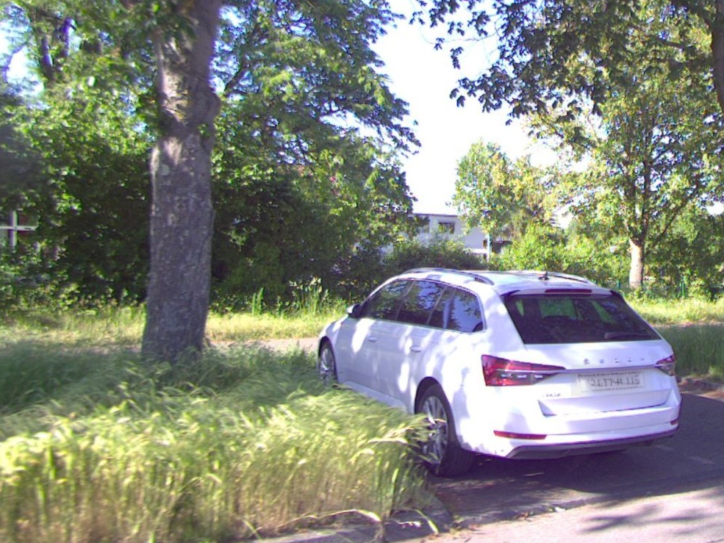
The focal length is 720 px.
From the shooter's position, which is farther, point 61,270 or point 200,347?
point 61,270

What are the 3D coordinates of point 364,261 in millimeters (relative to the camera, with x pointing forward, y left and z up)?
(17165, -105, 230)

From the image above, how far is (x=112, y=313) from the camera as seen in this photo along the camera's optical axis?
1491cm

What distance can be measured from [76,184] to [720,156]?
15.1 metres

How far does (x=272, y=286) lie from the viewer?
16.4 metres

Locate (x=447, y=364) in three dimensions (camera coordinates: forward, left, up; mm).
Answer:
(5274, -632, -651)

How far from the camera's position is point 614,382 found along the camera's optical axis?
16.0ft

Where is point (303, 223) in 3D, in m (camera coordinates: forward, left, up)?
(16.37, 1.21, 1.03)

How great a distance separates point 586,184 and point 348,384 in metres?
17.0

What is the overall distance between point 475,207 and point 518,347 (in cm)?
6565

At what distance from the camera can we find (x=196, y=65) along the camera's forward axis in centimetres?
684

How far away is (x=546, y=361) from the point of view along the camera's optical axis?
463 cm

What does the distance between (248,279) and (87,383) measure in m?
10.4

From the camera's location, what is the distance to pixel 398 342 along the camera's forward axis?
6070 mm

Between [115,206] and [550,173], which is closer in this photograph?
[115,206]

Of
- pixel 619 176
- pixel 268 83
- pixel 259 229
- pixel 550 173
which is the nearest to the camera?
pixel 268 83

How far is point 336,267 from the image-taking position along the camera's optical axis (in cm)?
1718

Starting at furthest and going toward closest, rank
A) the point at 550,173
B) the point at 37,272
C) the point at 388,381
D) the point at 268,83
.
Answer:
the point at 550,173 > the point at 37,272 > the point at 268,83 > the point at 388,381

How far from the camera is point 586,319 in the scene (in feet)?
16.1

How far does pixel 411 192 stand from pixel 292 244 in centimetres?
3840

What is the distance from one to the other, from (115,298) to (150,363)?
1004cm

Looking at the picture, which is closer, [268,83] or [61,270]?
[268,83]

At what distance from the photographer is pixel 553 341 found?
15.6 ft
